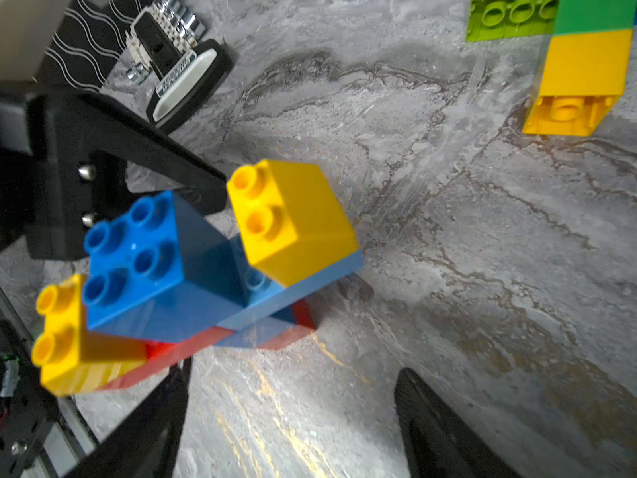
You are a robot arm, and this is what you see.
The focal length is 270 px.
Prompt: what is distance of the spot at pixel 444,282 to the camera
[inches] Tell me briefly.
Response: Maybe 6.8 in.

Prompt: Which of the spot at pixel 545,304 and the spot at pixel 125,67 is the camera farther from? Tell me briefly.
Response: The spot at pixel 125,67, by depth.

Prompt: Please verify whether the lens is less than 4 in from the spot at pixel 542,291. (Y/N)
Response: N.

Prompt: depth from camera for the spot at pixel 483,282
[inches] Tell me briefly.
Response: I'd say 6.5 in.

